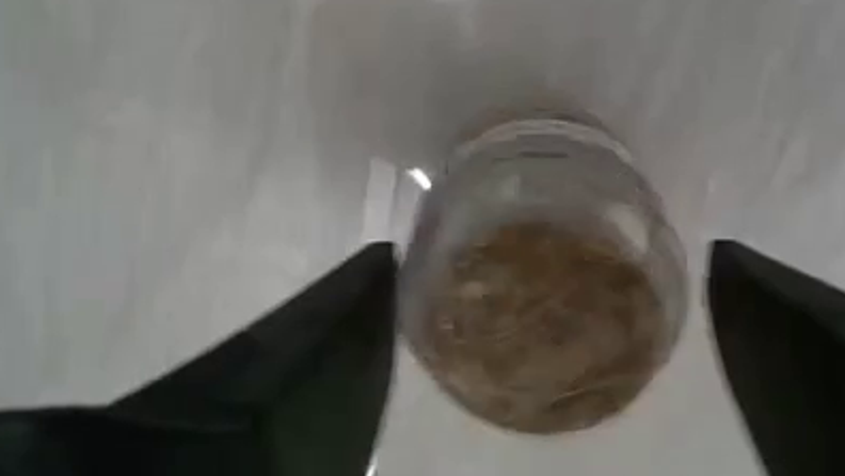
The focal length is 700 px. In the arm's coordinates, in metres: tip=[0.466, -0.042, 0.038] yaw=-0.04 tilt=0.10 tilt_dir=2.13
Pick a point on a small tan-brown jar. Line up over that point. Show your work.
Small tan-brown jar: at (545, 274)
Where the gripper would land: (560, 269)
Error right in the picture ≈ -0.003 m
Error up in the picture ≈ 0.006 m
Picture right, in the arm's axes = (cos(yaw), sin(yaw)) = (cos(-0.04), sin(-0.04)) = (0.999, -0.040)
Picture up, in the arm's axes = (-sin(yaw), cos(yaw)) = (0.040, 0.999)
Move = error right × picture right + error up × picture up = -0.003 × (0.999, -0.040) + 0.006 × (0.040, 0.999) = (-0.003, 0.006) m
Goal = tip + move = (0.466, -0.042) + (-0.003, 0.006) = (0.463, -0.036) m
Length of the move = √((-0.003)² + 0.006²) = 0.007 m
Lined up before moving (within 0.02 m)? 0.007 < 0.02, so yes
